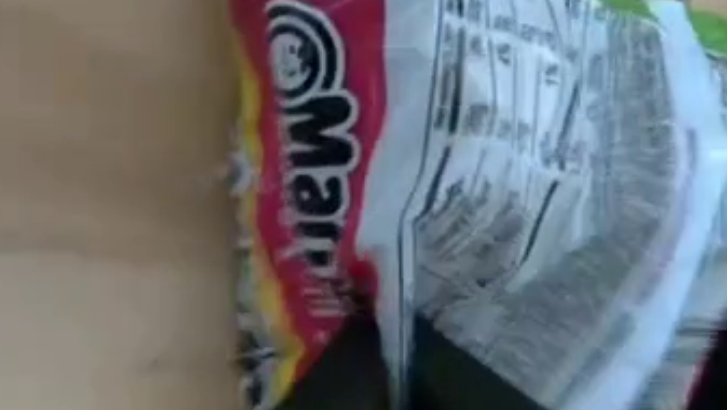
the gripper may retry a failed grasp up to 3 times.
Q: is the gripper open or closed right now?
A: i can't tell for sure, since the dark shapes at the bottom are too blurry to make out.
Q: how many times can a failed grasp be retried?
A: a failed grasp can be retried up to 3 times.
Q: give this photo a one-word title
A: packaging
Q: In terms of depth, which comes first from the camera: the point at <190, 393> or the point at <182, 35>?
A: the point at <182, 35>
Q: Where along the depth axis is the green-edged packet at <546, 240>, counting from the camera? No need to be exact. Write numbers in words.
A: eleven centimetres
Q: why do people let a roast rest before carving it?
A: resting helps the meat hold on to its juices when it's cut.
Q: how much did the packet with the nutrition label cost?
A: i can't tell what it cost from the photo.
